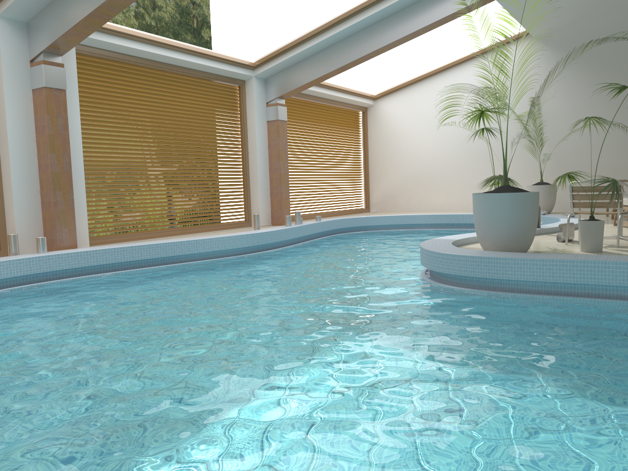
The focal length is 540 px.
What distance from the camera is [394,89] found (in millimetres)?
14925

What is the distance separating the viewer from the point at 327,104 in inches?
547

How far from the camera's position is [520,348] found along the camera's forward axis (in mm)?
3323

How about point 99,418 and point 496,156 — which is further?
point 496,156

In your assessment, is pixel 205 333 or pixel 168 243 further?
pixel 168 243

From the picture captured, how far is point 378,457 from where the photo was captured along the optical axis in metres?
2.05

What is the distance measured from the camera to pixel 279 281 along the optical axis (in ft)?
19.8

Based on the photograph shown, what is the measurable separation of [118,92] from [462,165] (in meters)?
8.88

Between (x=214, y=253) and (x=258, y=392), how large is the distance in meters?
5.70

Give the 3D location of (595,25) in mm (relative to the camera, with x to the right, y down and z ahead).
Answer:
(6355, -4737, 12264)

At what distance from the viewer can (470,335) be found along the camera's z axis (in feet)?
12.0

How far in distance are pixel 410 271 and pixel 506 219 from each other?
1388 mm

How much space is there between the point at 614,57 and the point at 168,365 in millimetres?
12592

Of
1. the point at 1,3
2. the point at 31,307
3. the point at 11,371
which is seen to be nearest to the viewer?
the point at 11,371

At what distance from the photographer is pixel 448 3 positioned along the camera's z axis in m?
9.09

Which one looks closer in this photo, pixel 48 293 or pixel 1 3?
pixel 48 293

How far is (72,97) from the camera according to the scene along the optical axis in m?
7.70

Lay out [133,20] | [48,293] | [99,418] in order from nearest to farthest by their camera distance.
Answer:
[99,418] → [48,293] → [133,20]

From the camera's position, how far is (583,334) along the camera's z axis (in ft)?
11.7

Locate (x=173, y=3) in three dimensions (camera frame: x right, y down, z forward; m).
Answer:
(-5.37, -8.84, 20.76)

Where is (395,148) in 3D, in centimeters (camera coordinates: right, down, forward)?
(229, -243, 1521)

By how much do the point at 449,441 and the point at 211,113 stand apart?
30.9 ft

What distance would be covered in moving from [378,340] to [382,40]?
296 inches
